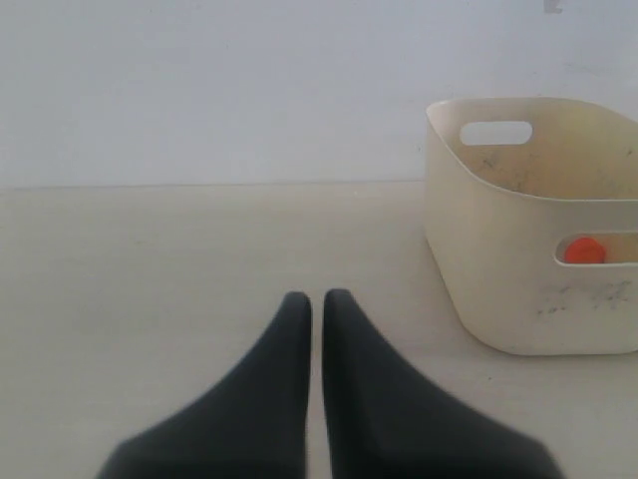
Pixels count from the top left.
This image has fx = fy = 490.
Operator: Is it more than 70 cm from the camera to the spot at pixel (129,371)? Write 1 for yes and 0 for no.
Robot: 0
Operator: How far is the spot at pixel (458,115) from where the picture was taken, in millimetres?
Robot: 519
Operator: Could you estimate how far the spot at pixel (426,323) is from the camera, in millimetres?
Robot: 429
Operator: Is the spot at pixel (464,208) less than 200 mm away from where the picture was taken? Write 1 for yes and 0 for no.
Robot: 0
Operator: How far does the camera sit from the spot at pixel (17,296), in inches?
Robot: 18.9
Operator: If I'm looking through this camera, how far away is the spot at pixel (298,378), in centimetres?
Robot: 7.7
